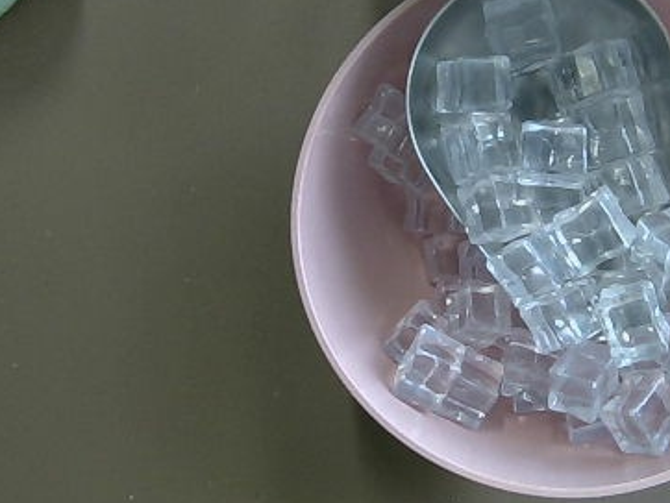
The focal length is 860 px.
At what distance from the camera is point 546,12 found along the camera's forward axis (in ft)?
1.00

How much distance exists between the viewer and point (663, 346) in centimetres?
29.5

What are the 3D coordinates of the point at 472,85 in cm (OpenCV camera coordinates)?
(5.2, -6.2, 31.8)

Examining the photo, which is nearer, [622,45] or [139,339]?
[622,45]

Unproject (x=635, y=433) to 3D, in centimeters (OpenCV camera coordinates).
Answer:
(11.1, 6.8, 30.5)

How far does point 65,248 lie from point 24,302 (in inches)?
1.32

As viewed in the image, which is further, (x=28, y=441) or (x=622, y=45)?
(x=28, y=441)

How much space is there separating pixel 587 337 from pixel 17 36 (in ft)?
1.08

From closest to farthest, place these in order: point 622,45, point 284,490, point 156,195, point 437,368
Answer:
point 622,45
point 437,368
point 284,490
point 156,195

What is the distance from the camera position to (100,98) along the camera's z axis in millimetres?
449

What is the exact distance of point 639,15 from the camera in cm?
28.3

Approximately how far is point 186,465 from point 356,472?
3.28 inches

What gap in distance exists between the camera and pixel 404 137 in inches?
13.73

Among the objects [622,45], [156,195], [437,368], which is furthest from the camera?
[156,195]

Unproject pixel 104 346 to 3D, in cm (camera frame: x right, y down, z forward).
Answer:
(-11.2, 4.7, 43.6)

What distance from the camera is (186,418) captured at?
1.392ft

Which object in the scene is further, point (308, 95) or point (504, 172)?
point (308, 95)

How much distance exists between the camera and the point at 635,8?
0.28m

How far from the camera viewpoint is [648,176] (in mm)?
304

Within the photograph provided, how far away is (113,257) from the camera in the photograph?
0.44 meters

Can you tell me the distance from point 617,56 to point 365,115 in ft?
0.33

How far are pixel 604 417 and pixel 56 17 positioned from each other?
33.6 cm

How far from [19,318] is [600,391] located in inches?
11.43
